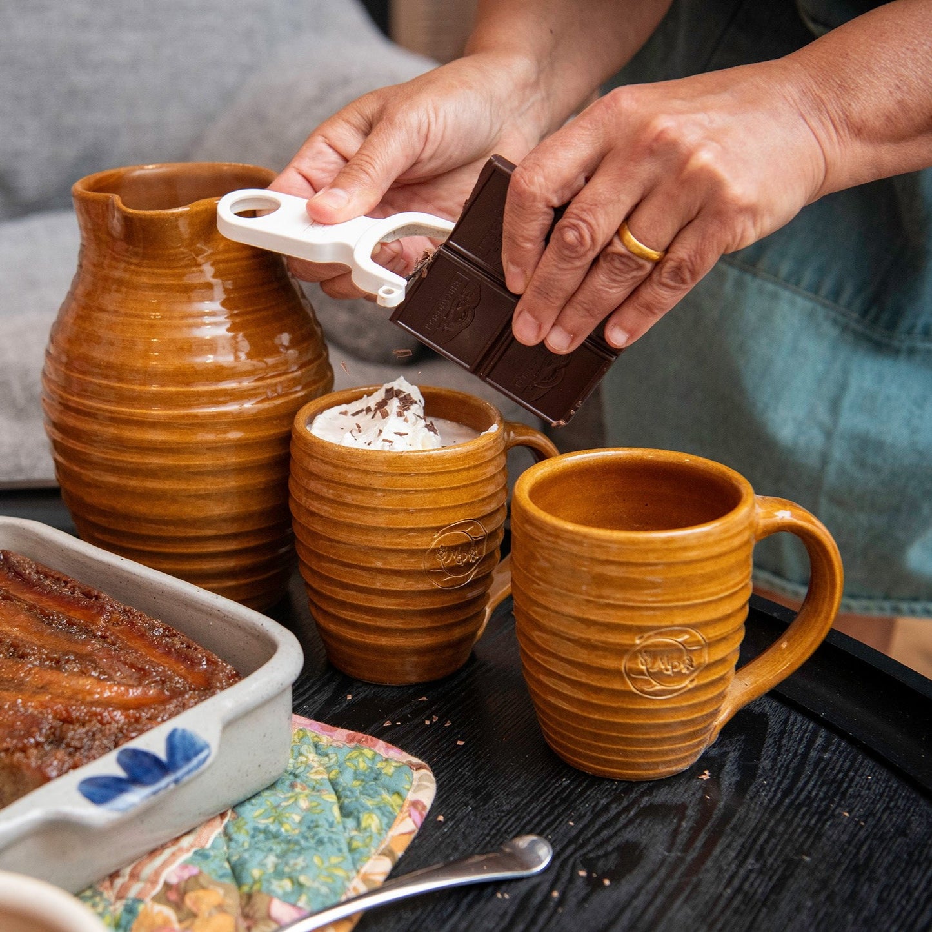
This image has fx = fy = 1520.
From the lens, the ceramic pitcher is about 635 millimetres away.
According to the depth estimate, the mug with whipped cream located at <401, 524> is 602 millimetres from the camera.
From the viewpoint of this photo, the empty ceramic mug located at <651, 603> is 540 millimetres away.
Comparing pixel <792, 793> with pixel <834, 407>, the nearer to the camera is pixel <792, 793>.
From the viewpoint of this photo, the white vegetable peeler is 622 millimetres away.
